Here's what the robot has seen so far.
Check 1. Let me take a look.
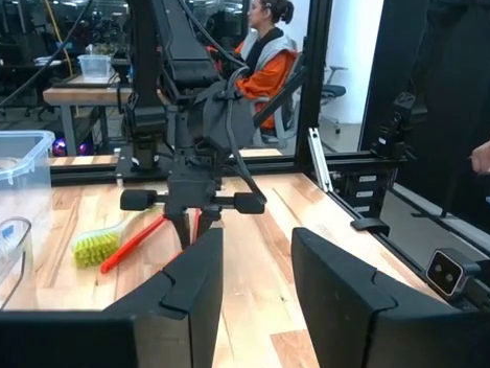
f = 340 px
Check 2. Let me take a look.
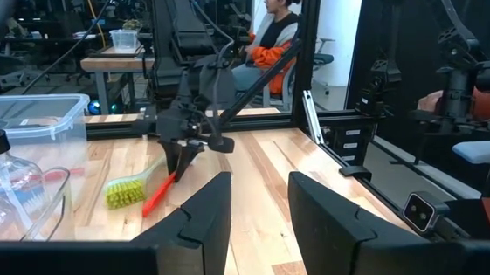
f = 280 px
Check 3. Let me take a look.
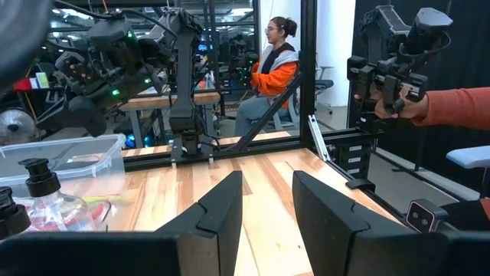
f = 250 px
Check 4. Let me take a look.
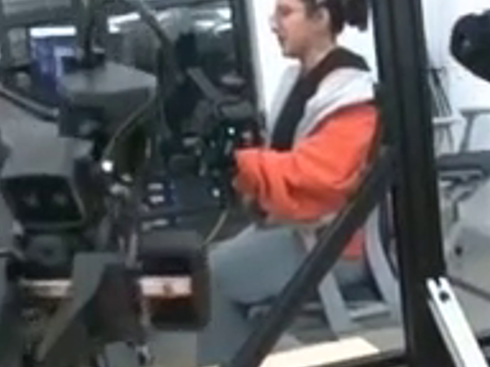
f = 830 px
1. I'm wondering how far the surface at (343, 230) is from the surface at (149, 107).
about 259 millimeters
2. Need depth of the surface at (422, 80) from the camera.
about 754 millimeters
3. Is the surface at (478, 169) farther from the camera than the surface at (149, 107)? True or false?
true
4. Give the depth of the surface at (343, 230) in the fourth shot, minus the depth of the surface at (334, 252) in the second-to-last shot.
679 millimeters
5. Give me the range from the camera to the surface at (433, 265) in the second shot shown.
about 40 millimeters
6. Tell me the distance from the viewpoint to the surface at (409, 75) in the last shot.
about 748 millimeters
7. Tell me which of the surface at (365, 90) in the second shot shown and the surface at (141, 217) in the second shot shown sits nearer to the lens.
the surface at (141, 217) in the second shot shown
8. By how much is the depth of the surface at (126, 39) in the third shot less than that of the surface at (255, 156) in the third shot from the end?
218 millimeters
